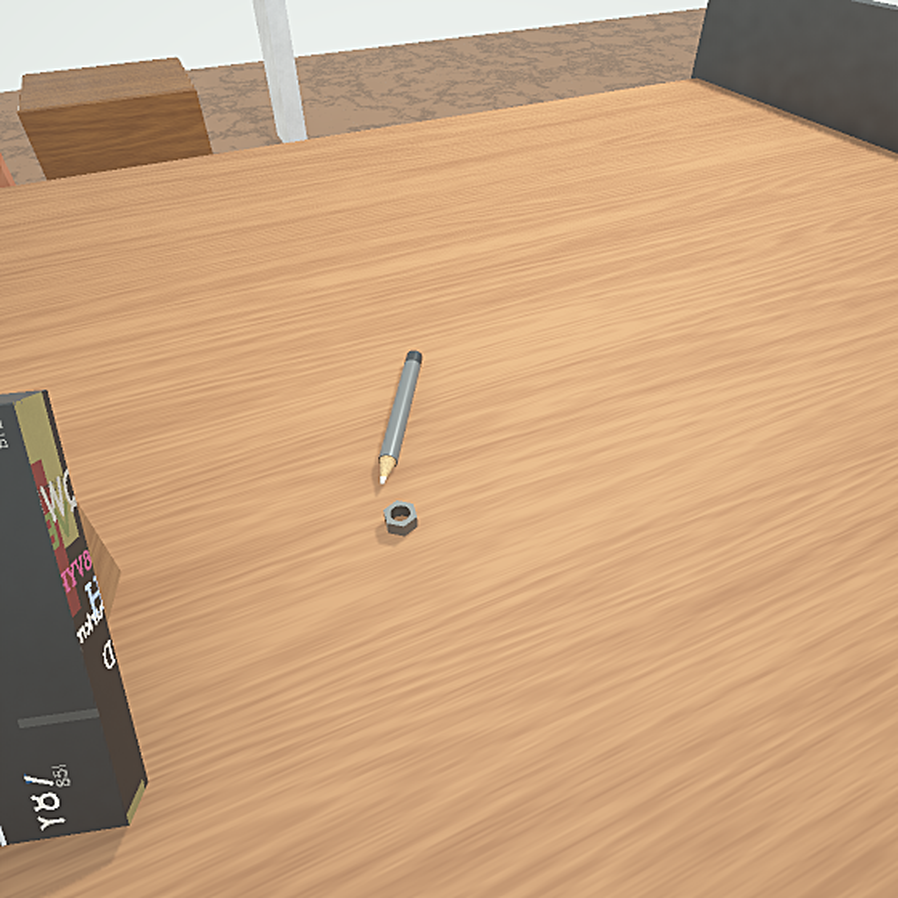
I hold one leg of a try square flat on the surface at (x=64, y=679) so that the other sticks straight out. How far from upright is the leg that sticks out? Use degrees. 62
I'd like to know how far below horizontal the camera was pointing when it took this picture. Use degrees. 44
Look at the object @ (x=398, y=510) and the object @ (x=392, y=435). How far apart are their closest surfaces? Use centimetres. 1.7
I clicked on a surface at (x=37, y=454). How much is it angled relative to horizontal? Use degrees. 90
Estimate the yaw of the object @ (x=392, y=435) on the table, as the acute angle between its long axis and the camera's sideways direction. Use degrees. 84
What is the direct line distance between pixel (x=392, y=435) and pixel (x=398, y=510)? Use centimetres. 5.3
